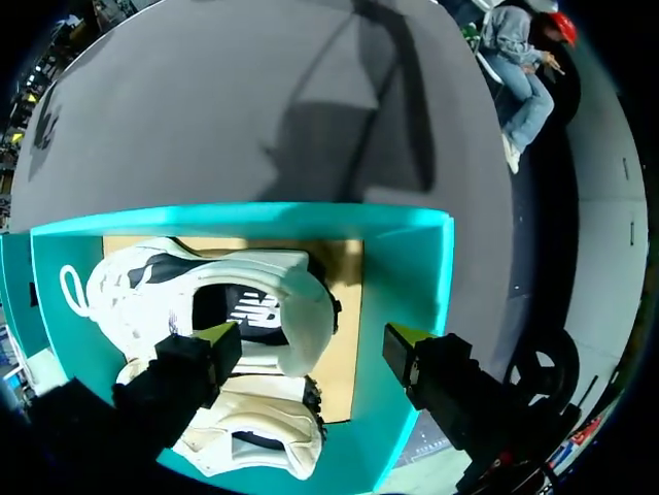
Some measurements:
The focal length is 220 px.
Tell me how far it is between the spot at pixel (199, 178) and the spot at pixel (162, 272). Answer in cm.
12.4 cm
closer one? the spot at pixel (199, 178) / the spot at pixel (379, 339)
The spot at pixel (379, 339)
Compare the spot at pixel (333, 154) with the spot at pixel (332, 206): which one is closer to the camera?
The spot at pixel (332, 206)
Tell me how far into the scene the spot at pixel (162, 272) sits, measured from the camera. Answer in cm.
13.2 cm
